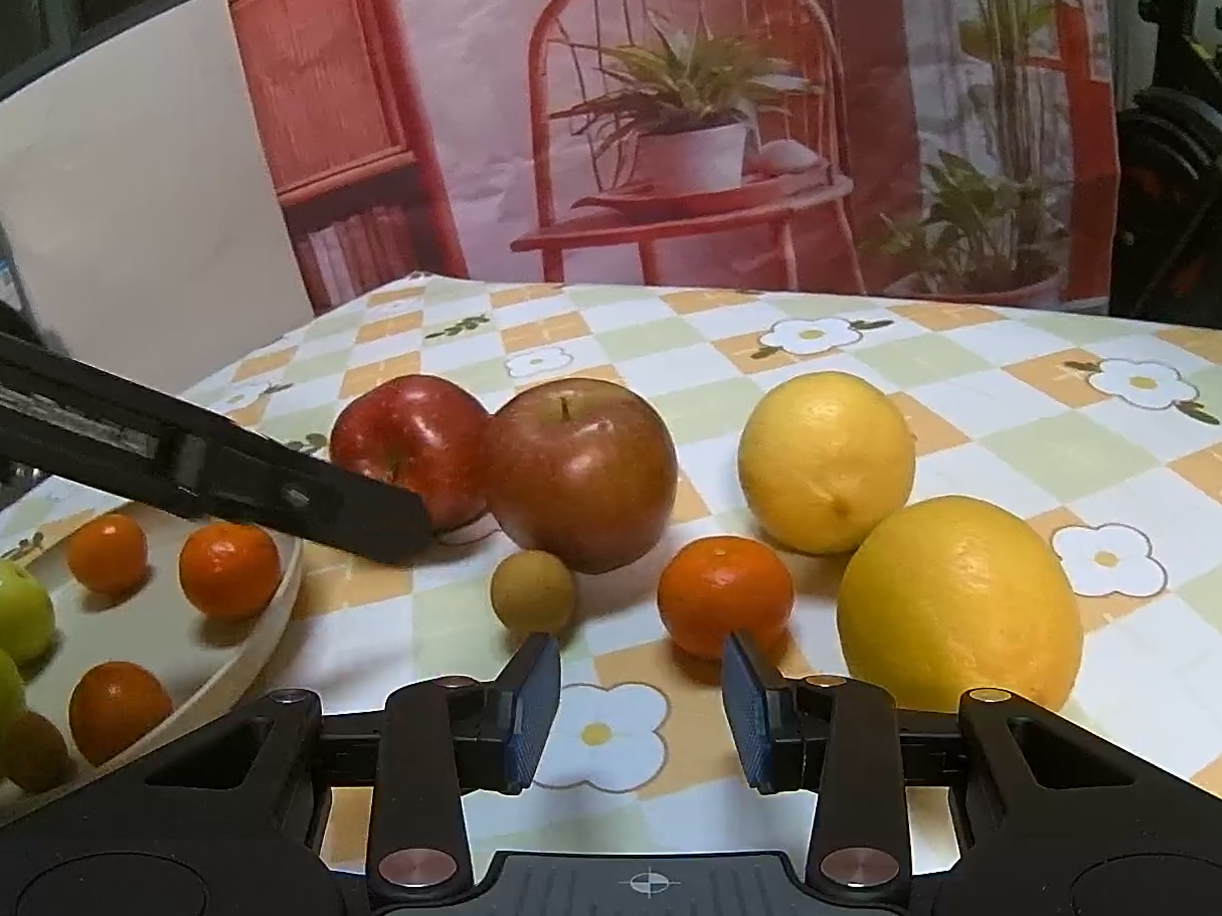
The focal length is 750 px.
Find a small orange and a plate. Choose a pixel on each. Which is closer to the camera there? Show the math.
Small orange: pixel (722, 583), depth ≈ 19.6 cm
Plate: pixel (197, 651), depth ≈ 23.8 cm
Compare the depths: 19.6 < 23.8
Answer: small orange
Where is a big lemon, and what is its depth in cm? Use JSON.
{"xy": [956, 596], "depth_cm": 14.1}
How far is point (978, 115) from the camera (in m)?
0.921
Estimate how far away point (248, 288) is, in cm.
113.1
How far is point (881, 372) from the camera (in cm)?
34.7
